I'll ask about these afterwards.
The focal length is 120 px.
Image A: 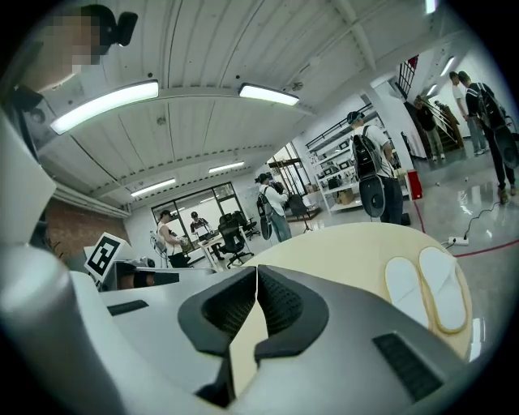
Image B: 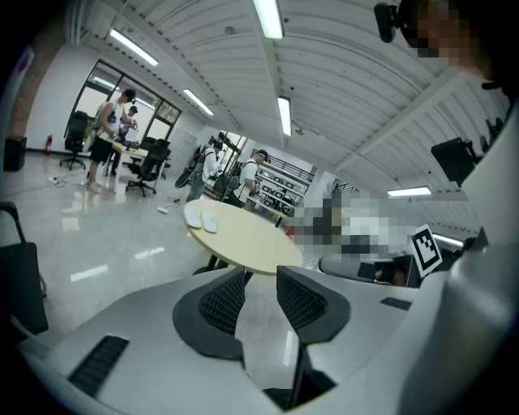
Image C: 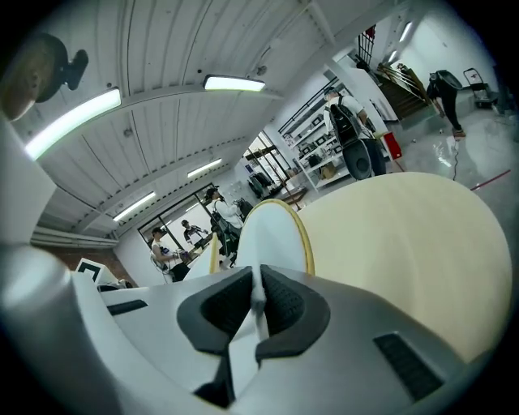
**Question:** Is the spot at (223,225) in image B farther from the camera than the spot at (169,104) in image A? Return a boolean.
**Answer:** false

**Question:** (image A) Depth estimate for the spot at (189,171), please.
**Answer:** 3.54 m

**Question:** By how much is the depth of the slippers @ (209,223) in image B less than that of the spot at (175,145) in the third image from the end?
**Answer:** 1.47 m

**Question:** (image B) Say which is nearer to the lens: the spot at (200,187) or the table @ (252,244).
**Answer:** the table @ (252,244)

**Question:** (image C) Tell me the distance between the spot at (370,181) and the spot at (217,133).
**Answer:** 3.43 m

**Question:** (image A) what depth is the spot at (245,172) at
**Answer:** 5.37 m

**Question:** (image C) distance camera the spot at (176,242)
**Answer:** 3.88 m

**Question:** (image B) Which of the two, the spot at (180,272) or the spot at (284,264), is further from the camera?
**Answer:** the spot at (180,272)

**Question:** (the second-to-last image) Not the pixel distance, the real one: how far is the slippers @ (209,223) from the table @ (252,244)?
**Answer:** 0.29 m

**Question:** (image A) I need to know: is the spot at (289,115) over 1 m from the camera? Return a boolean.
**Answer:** true

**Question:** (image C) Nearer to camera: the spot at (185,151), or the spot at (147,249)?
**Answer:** the spot at (185,151)

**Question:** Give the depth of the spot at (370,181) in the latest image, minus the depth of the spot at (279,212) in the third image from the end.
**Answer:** -1.80 m

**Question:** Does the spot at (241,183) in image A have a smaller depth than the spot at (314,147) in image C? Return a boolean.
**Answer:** false

